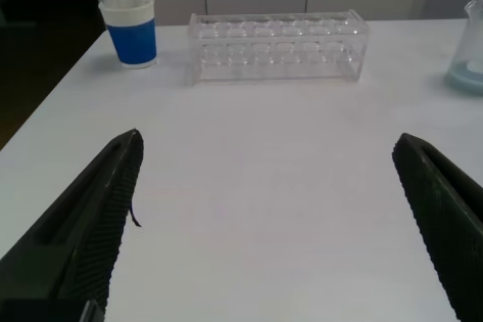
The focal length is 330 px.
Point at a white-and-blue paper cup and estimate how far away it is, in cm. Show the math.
Pixel: (128, 21)
Edges: (110, 32), (154, 30)
Span in pixels = √((154 − 110)² + (32 − 30)²) = 44 px
Actual span ≈ 6.4 cm
Depth = focal length × actual span / span in pixels = 330 × 6.4 / 44 = 48.0 cm
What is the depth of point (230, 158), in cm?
34.3
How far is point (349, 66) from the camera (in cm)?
46.4
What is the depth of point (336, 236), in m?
0.269
